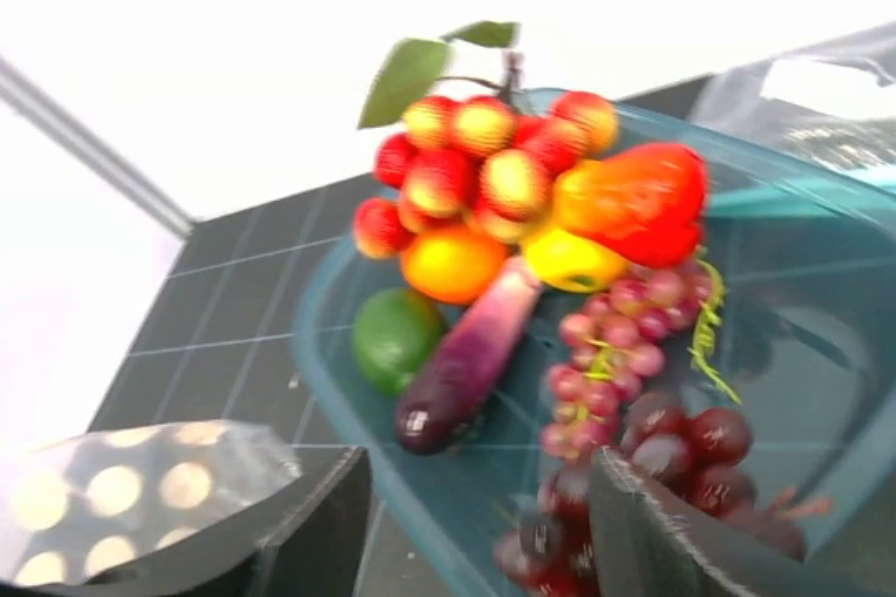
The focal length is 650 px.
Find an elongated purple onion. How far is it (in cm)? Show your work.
Position in the image: (463, 360)
Opposite edges: (443, 339), (500, 379)
Span in the image = √((500 − 443)² + (379 − 339)²) = 70 px
Actual span ≈ 4.2 cm
Depth = focal length × actual span / span in the image = 650 × 4.2 / 70 = 39.0 cm
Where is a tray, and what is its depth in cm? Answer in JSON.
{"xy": [883, 428], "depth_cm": 22.7}
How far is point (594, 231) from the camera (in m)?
0.330
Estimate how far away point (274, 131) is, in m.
0.669
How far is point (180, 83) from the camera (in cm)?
64.0
